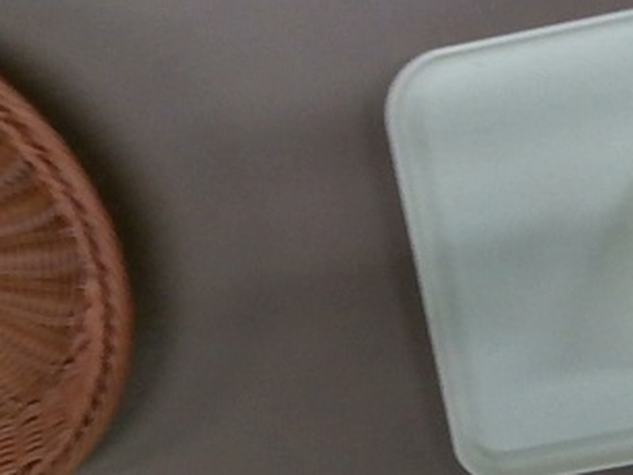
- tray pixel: (548, 241)
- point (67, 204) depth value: 15.6in
